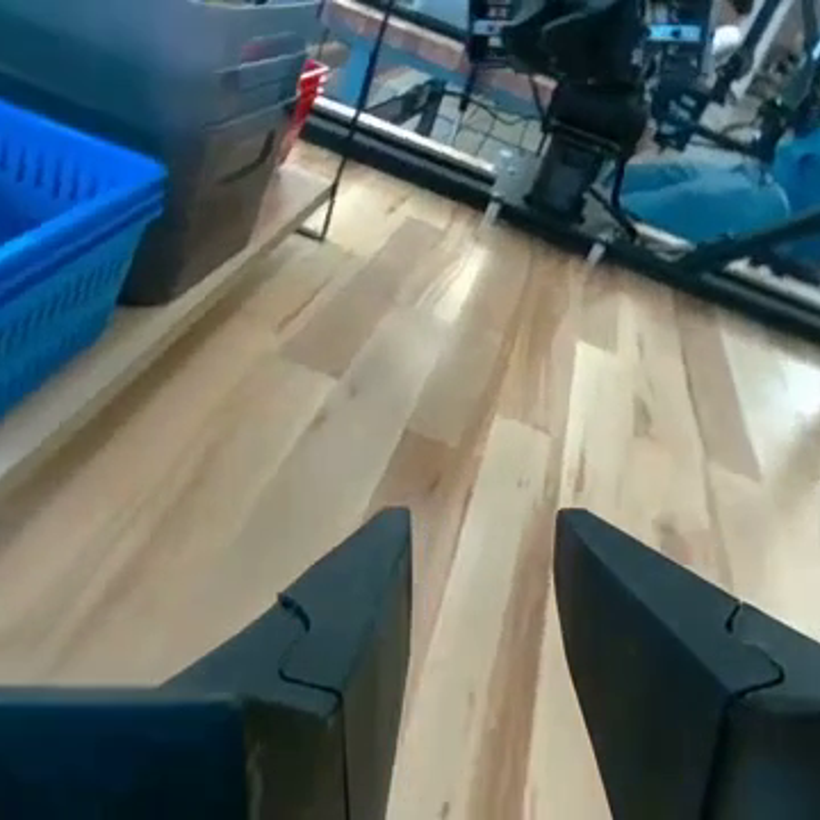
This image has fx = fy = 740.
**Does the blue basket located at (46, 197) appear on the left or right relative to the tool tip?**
Left, I think.

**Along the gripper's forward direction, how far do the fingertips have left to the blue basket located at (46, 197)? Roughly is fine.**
About 19 cm along the axis.

